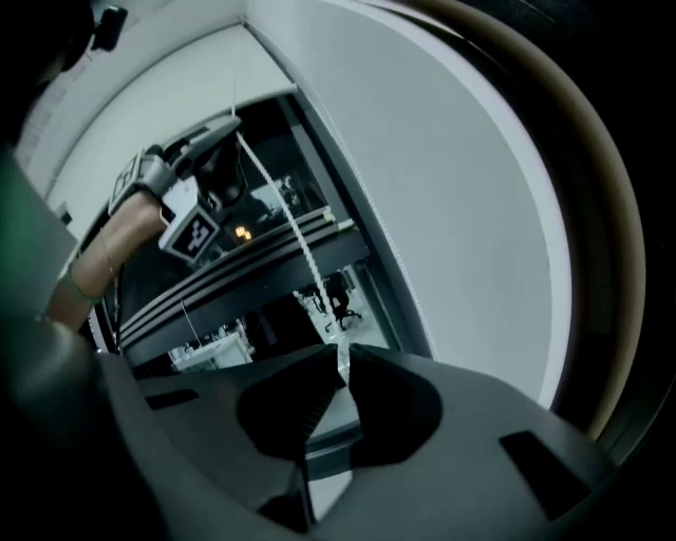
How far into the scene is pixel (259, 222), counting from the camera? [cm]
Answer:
Close to 31.7 centimetres.
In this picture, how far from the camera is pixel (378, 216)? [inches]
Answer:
Maybe 11.7 inches.
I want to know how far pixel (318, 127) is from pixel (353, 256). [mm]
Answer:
Around 304 millimetres.
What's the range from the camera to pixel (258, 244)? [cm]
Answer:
Pixel (258, 244) sits about 30.6 centimetres away.
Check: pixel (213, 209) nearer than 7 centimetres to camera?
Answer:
Nope
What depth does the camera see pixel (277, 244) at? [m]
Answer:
Approximately 0.308 metres.
